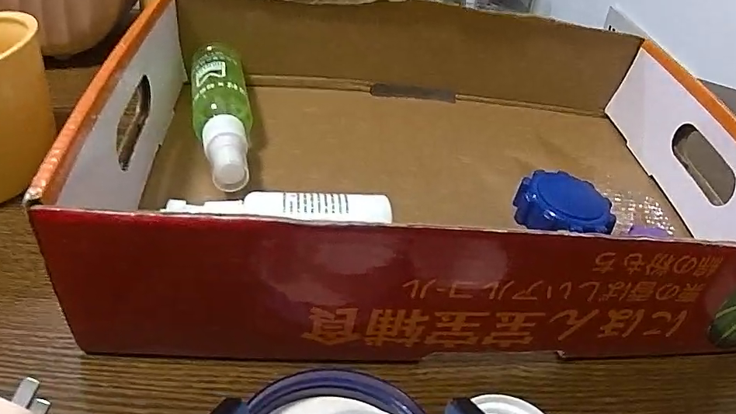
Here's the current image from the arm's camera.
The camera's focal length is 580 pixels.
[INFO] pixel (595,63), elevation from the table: 4.5 cm
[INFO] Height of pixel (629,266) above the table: 5.8 cm
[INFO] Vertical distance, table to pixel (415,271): 5.3 cm
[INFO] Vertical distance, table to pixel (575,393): 0.0 cm
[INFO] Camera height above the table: 17.5 cm
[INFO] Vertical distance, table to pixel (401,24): 5.2 cm
